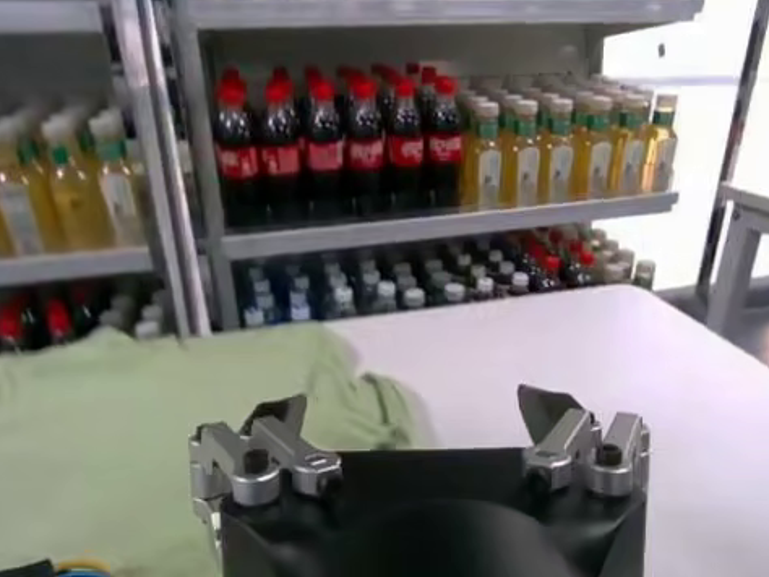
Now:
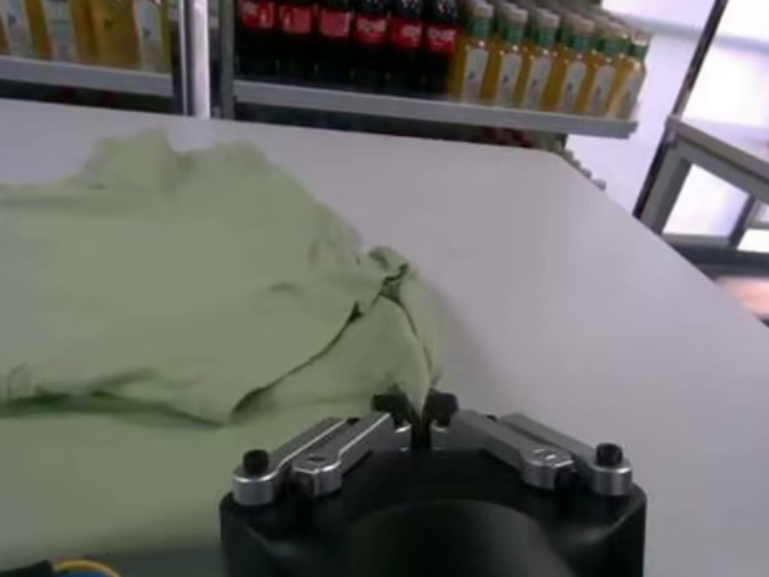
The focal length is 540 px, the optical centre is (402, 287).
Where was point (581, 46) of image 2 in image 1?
[601, 125]
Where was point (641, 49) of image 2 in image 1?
[667, 115]
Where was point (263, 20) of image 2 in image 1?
[246, 168]
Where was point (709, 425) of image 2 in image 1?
out of view
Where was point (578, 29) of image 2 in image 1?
[595, 109]
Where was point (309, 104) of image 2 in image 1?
[310, 247]
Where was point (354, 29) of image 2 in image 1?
[348, 158]
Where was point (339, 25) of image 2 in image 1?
[331, 156]
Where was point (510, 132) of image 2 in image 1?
[537, 229]
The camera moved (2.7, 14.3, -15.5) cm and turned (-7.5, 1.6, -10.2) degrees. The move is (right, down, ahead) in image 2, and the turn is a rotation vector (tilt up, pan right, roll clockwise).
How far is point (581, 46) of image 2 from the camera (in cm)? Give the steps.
In image 1: (601, 125)
Lens distortion: small
Corrected for the turn = (601, 125) rotated by (7.5, -1.6, 10.2) degrees = (625, 86)
Shift in x = 625 - 581 = 44 px
Pixels from centre = 625 - 402 = 223 px
Depth = (focal length * move right - pixels from centre * move ahead) / shift = (540 * 2.7 - 223 * (-15.5)) / 44 = (1458 - (-3456.5)) / 44 = 4914.5 / 44 = 111.7 cm
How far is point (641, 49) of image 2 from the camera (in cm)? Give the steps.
In image 1: (667, 115)
Lens distortion: small
Corrected for the turn = (667, 115) rotated by (7.5, -1.6, 10.2) degrees = (694, 88)
Shift in x = 694 - 641 = 53 px
Pixels from centre = 694 - 402 = 292 px
Depth = (focal length * move right - pixels from centre * move ahead) / shift = (540 * 2.7 - 292 * (-15.5)) / 53 = (1458 - (-4526)) / 53 = 5984 / 53 = 112.9 cm
